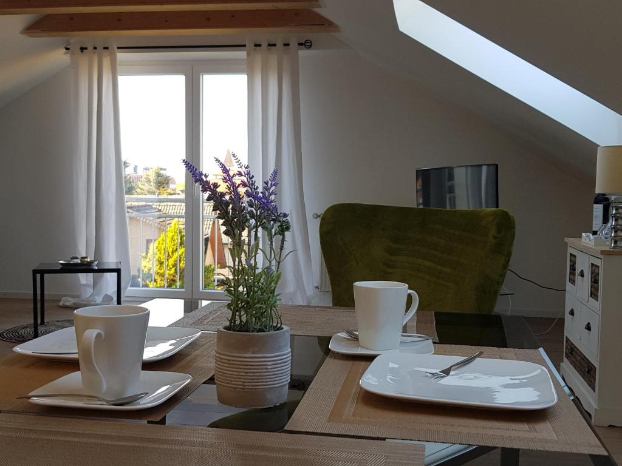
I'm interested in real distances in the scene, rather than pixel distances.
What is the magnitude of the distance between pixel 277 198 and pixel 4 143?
8.50ft

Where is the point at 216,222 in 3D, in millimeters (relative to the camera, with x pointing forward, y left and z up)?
(5602, 838, 94)

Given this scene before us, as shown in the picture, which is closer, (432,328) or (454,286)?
(432,328)

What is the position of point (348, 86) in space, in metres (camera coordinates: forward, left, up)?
(5.21, -0.31, 1.21)

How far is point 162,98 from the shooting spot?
551cm

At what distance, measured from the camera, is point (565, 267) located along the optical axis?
4992 millimetres

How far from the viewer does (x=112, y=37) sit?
5.14 meters

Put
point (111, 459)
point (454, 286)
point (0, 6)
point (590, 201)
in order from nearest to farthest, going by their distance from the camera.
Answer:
point (111, 459) → point (454, 286) → point (0, 6) → point (590, 201)

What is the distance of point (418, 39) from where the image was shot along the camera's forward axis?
3445 mm

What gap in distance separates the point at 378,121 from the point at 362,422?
180 inches

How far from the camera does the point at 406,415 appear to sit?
80cm

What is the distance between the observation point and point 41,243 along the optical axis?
5.66 metres

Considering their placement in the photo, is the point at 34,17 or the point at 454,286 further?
the point at 34,17

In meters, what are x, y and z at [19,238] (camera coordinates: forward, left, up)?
(5.69, 2.62, -0.05)

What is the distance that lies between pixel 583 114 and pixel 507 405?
3.21 meters

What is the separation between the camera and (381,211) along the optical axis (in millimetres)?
2102

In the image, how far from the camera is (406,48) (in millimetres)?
3809

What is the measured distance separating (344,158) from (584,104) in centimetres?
209

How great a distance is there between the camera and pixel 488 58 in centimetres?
369

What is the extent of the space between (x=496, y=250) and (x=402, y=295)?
0.94 m

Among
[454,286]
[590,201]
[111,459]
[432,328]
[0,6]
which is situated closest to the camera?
[111,459]

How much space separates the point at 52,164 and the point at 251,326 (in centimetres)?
529

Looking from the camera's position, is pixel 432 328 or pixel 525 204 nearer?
pixel 432 328
